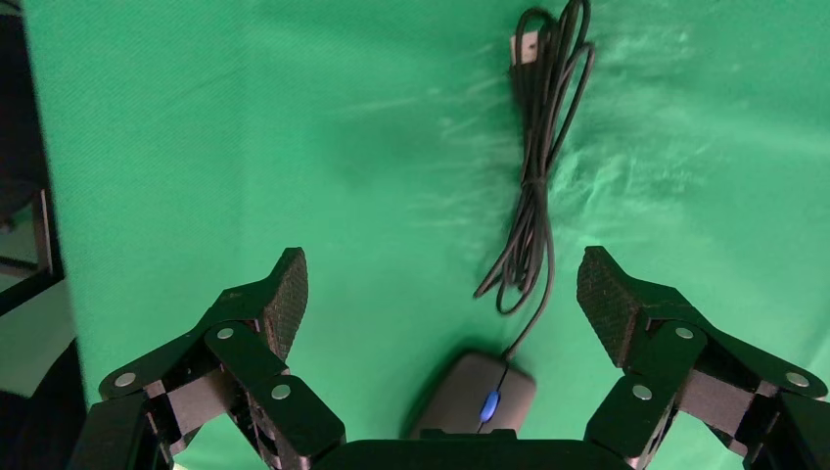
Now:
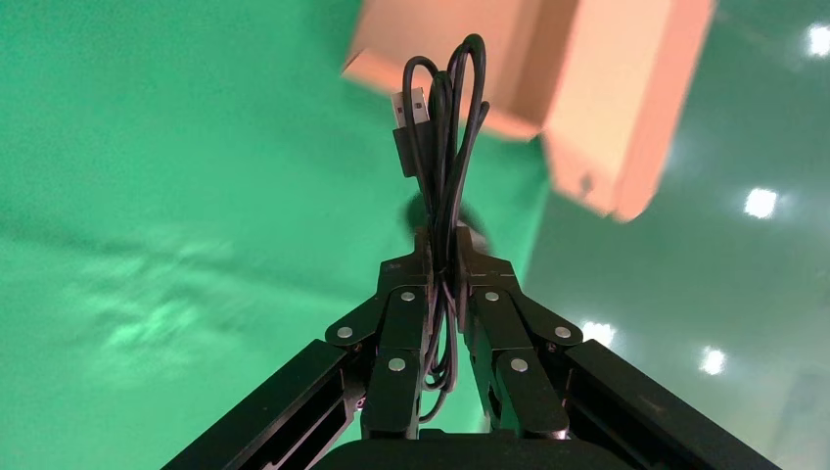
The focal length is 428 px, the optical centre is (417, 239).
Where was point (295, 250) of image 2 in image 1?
[715, 57]
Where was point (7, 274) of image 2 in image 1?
[326, 127]
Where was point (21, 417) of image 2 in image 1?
[358, 320]
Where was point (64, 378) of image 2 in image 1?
[399, 272]
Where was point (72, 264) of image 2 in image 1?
[400, 107]
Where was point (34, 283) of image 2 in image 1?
[357, 139]
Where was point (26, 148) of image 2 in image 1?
out of view
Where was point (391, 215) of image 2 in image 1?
out of view
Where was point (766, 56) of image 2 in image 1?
out of view
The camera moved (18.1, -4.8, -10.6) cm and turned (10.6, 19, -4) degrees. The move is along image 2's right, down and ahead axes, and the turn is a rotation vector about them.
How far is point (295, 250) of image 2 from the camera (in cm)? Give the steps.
Match in image 1: (715, 57)
Lens distortion: small
Corrected for the turn = (715, 57) rotated by (-10.6, -19, 4) degrees = (536, 177)
Shift in x = 536 - 295 = 241 px
Pixels from centre = 536 - 417 = 119 px
Depth = (focal length × move right - pixels from centre × move ahead) / shift = (428 × 18.1 - 119 × (-10.6)) / 241 = (7746.8 - (-1261.4)) / 241 = 9008.2 / 241 = 37.4 cm
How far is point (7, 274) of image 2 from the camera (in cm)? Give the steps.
Match in image 1: (326, 127)
Lens distortion: small
Corrected for the turn = (326, 127) rotated by (-10.6, -19, 4) degrees = (173, 188)
Shift in x = 173 - 7 = 166 px
Pixels from centre = 173 - 417 = -244 px
Depth = (focal length × move right - pixels from centre × move ahead) / shift = (428 × 18.1 - (-244) × (-10.6)) / 166 = (7746.8 - 2586.4) / 166 = 5160.4 / 166 = 31.1 cm
